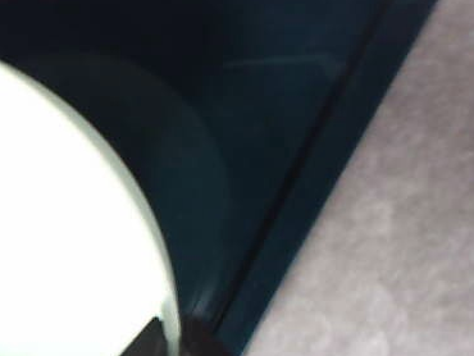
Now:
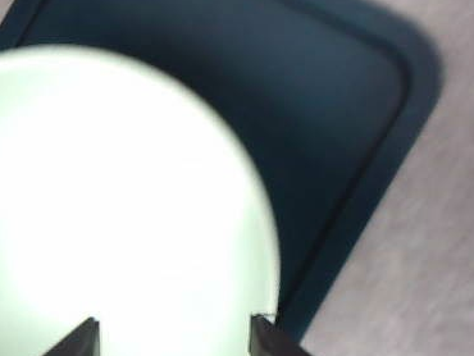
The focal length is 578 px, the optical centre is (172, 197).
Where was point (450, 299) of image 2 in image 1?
[459, 261]
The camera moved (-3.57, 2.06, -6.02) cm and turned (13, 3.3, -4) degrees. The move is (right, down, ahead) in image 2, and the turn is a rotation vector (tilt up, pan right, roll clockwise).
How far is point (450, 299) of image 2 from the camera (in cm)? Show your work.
In image 1: (459, 261)
Lens distortion: small
Without the rotation = (459, 261) rotated by (-13, -3.3, 4) degrees = (423, 416)
Shift in y = 416 − 299 = 117 px
Pixels from centre = 416 − 197 = 219 px
Depth = (focal length × move down − pixels from centre × move ahead) / shift = (578 × 2.06 − 219 × (-6.02)) / 117 = (1190.68 − (-1318.38)) / 117 = 2509.06 / 117 = 21.4 cm
